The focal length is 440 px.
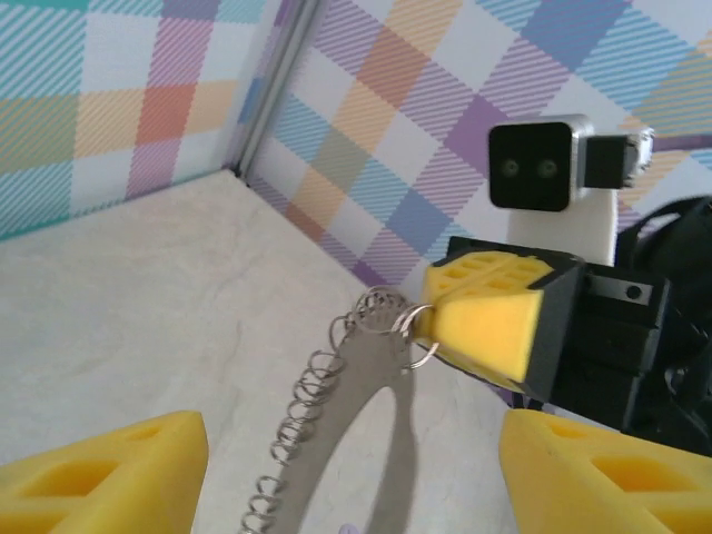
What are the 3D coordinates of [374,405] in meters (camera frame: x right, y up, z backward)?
(0.033, -0.184, -0.587)

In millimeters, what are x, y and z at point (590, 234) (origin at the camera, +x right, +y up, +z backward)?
(114, 16, -206)

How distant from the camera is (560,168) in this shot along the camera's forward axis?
19.4cm

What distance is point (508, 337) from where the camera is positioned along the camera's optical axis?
0.153 meters

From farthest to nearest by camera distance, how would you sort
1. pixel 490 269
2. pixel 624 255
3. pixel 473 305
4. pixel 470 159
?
pixel 470 159
pixel 624 255
pixel 490 269
pixel 473 305

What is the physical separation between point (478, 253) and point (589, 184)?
5.9 centimetres

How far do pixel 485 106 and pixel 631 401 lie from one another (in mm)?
542

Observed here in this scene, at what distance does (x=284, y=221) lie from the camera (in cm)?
77.4

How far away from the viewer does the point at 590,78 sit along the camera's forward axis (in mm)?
559

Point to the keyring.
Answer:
(300, 408)

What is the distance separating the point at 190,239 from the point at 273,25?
0.351 metres

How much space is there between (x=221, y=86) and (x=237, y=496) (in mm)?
561

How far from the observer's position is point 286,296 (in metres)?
0.649

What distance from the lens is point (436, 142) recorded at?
0.681 meters

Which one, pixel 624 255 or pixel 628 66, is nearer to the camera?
pixel 624 255

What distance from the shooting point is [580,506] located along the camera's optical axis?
0.064 meters

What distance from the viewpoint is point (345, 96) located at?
0.718m

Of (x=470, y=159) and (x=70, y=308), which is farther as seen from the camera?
(x=470, y=159)
